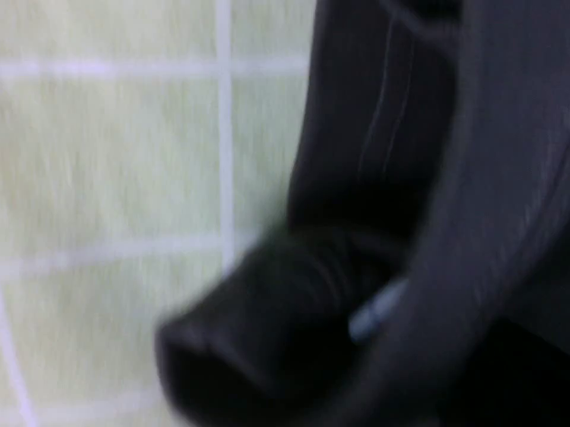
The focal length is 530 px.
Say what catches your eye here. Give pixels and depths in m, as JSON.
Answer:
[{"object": "tablecloth", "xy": [73, 147], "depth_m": 0.097}]

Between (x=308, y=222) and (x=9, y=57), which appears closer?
(x=9, y=57)

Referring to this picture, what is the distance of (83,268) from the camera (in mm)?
107

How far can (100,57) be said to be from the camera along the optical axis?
0.093 meters

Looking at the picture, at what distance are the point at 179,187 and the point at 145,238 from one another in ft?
0.042

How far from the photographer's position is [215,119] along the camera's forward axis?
103mm

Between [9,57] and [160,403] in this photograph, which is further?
[160,403]

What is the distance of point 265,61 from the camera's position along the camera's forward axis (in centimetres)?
10.1

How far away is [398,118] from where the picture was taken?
0.108 meters

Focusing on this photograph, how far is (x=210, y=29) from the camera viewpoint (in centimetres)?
9.6

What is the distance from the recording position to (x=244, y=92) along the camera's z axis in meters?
0.103

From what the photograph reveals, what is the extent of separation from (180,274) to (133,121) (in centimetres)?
3.4

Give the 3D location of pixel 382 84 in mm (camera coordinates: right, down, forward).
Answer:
(19, -25, 105)

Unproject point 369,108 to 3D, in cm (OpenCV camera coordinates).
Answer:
(1.7, -2.1, 10.6)

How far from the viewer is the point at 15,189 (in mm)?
97
